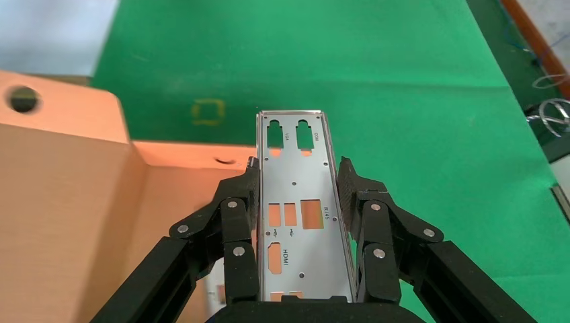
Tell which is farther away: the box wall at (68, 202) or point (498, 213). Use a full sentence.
Of the box wall at (68, 202) and point (498, 213), the camera is farther from point (498, 213).
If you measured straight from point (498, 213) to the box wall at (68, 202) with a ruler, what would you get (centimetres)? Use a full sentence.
The Euclidean distance from point (498, 213) to the box wall at (68, 202) measures 42.6 cm.
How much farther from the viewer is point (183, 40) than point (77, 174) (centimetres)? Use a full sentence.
Relative to the camera, point (183, 40) is deeper than point (77, 174) by 16.5 cm.
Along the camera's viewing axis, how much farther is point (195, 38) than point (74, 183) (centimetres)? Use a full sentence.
How much farther point (195, 38) is than point (74, 183) from the camera: 17.3 cm.
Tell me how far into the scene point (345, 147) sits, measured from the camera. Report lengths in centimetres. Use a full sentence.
By my estimate, point (345, 147) is 35.0 cm from the camera.
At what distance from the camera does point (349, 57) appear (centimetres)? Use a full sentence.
From the viewpoint of this photo, point (349, 57) is 42.2 cm away.
